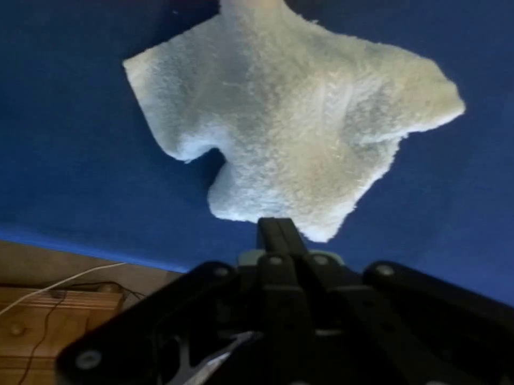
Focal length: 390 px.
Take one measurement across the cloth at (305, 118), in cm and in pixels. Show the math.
Actual size ≈ 15.0 cm
Edges: (210, 19), (369, 186)
Apparent size = √((369 - 210)² + (186 - 19)²) = 231 px
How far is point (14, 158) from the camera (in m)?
0.285
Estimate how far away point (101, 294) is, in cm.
140.0
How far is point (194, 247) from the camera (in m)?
0.349
